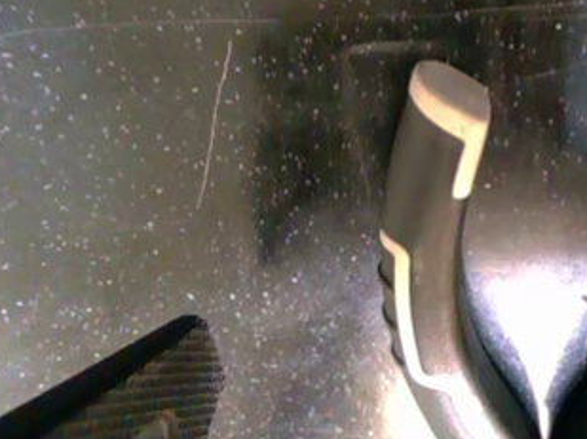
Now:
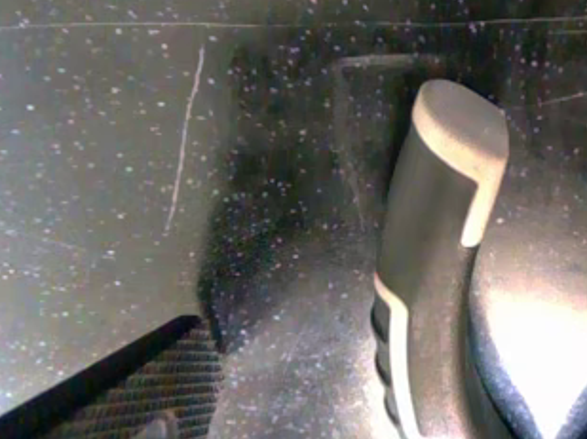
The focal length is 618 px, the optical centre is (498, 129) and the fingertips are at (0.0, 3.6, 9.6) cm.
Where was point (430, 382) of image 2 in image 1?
[430, 323]
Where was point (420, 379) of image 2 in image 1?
[422, 320]
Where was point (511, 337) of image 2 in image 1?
[503, 293]
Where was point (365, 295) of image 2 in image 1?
[372, 257]
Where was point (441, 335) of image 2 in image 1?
[439, 280]
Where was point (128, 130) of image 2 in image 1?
[166, 114]
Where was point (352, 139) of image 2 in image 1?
[358, 117]
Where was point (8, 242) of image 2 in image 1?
[62, 217]
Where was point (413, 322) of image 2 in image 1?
[414, 267]
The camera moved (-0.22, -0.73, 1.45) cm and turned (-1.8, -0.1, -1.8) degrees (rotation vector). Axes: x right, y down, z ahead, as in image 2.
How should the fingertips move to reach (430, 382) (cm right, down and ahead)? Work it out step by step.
Same point in image 1: (430, 323)
Lens distortion: small
Corrected for the turn = (430, 323) rotated by (1.8, 0.1, 1.8) degrees = (426, 300)
Shift in y = 300 - 382 = -82 px
Pixels from centre = 300 - 129 = 171 px
Depth = (focal length * move down - pixels from centre * move ahead) / shift = (618 * (-0.73) - 171 * 1.45) / (-82) = (-451.14 - 247.95) / (-82) = -699.09 / (-82) = 8.5 cm
Right of the camera = (x - centre x) * depth / focal length = (430 - 498) * 8.5 / 618 = -0.9 cm
Down from the camera = (y - centre y) * depth / focal length = (382 - 129) * 8.5 / 618 = 3.5 cm
Offset = (right, down, depth) - fingertips = (-0.9, 3.5, 8.5) - (0.0, 3.6, 9.6) = (-0.9, -0.1, -1.1) cm
Between the fingers? yes
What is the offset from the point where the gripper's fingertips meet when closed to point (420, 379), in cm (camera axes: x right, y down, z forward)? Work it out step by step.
Same point in image 1: (422, 320)
Lens distortion: small
Corrected for the turn = (422, 320) rotated by (1.8, 0.1, 1.8) degrees = (418, 296)
Shift in y = 296 - 379 = -83 px
Pixels from centre = 296 - 129 = 167 px
Depth = (focal length * move down - pixels from centre * move ahead) / shift = (618 * (-0.73) - 167 * 1.45) / (-83) = (-451.14 - 242.15) / (-83) = -693.29 / (-83) = 8.4 cm
Right of the camera = (x - centre x) * depth / focal length = (420 - 498) * 8.4 / 618 = -1.1 cm
Down from the camera = (y - centre y) * depth / focal length = (379 - 129) * 8.4 / 618 = 3.4 cm
Offset = (right, down, depth) - fingertips = (-1.1, 3.4, 8.4) - (0.0, 3.6, 9.6) = (-1.1, -0.2, -1.2) cm
Between the fingers? yes
